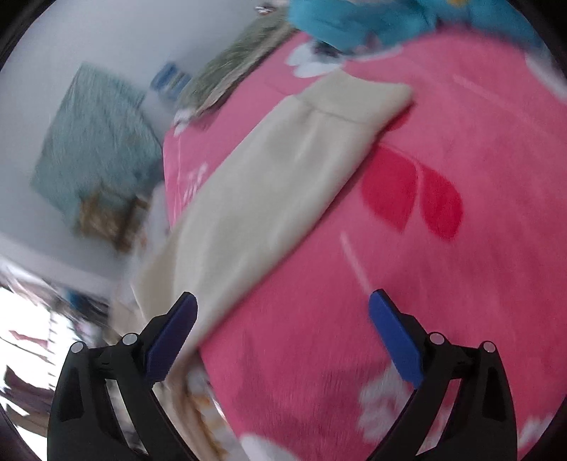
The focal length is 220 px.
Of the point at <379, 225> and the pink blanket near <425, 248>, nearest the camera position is the pink blanket near <425, 248>.
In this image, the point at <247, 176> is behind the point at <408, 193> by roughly 0.082 m.
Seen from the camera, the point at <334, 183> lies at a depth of 0.137 m.
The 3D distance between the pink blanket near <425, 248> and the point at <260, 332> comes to 0.116 m.
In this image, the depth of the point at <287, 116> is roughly 0.179 m.
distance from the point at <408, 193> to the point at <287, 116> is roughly 0.127 m
